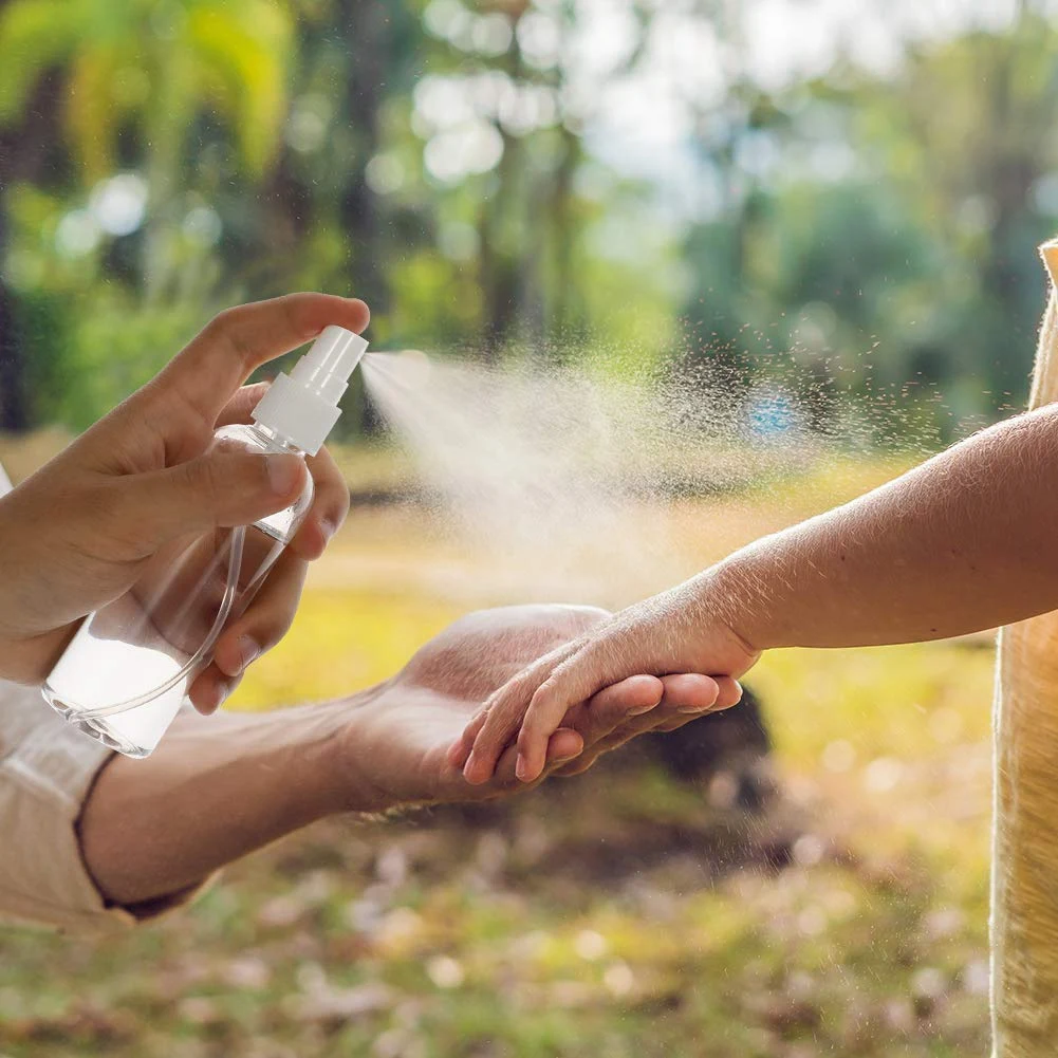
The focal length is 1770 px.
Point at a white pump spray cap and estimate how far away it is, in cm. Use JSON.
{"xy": [312, 390], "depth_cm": 58.8}
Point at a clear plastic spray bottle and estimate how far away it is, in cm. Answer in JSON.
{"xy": [196, 575], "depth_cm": 63.7}
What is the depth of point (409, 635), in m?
0.74
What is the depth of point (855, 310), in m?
0.68
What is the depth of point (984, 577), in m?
0.52
